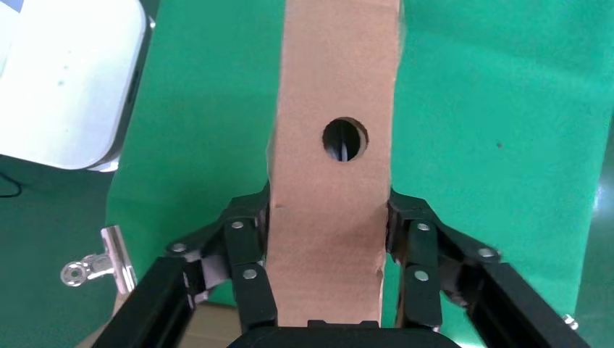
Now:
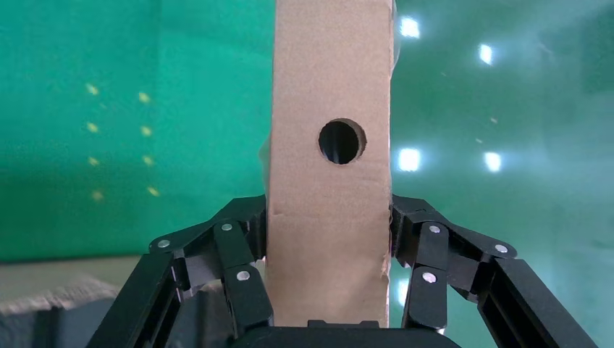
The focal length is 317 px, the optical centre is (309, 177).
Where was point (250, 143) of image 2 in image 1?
[467, 183]
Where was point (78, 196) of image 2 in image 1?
hidden
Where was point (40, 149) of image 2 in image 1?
[220, 163]
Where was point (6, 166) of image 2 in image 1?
[186, 179]
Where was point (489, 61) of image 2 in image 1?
out of view
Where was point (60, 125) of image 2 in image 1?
[243, 136]
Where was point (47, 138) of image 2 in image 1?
[228, 150]
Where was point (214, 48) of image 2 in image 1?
[434, 44]
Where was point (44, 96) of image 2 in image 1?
[232, 101]
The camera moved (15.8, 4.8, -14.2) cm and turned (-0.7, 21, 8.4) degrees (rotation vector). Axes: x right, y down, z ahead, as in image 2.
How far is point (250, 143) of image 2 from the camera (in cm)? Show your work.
Match in image 1: (467, 183)
Lens distortion: small
Without the rotation = (467, 183) rotated by (0.7, -21, -8.4) degrees = (339, 166)
Shift in x = 339 - 250 = 89 px
Pixels from centre = 339 - 309 = 30 px
Depth = (focal length * move right - pixels from centre * move ahead) / shift = (317 * 15.8 - 30 * (-14.2)) / 89 = (5008.6 - (-426)) / 89 = 5434.6 / 89 = 61.1 cm
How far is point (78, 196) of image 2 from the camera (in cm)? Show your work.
Match in image 1: hidden, so can't triangulate
Estimated depth ~ 49.3 cm
